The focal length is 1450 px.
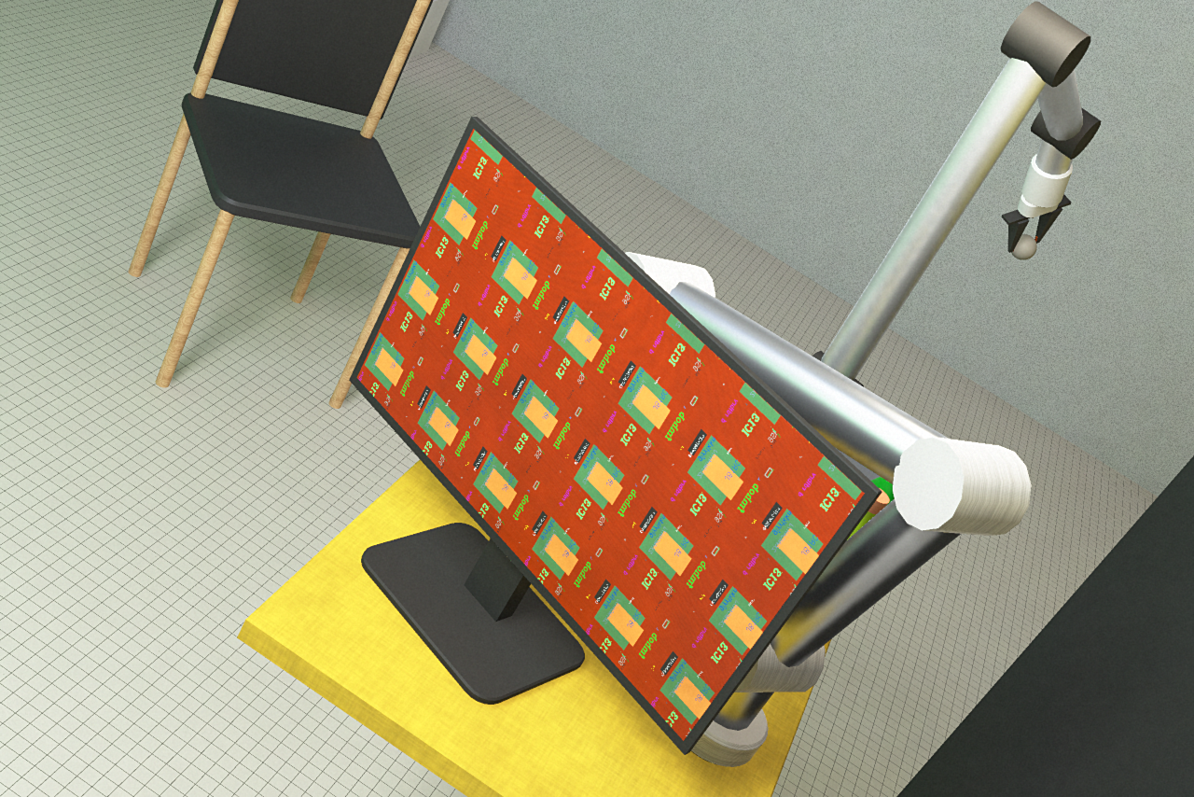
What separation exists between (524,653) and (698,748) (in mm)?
204

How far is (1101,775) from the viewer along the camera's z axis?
5.146 ft

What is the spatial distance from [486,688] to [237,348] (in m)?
1.898

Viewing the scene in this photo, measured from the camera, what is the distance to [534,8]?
4.923 meters

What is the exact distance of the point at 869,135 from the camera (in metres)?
4.714

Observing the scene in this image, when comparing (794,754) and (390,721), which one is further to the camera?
(794,754)

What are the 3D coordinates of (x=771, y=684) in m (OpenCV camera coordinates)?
(0.175, 0.286, 1.449)

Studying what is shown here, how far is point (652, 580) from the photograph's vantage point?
4.435 feet

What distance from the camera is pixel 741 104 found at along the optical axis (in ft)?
15.795

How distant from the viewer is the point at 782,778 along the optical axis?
9.369 ft

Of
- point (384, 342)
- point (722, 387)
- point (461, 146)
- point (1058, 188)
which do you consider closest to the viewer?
point (722, 387)

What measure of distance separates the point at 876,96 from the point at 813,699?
2285 millimetres

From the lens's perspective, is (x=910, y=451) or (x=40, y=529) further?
(x=40, y=529)

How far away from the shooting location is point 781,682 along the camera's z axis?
145.4 centimetres

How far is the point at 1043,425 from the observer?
4.891m

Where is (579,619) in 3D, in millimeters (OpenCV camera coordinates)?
(-17, 216, 1416)

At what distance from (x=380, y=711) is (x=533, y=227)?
1.571ft

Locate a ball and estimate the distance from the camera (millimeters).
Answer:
[1025, 247], 2210 millimeters
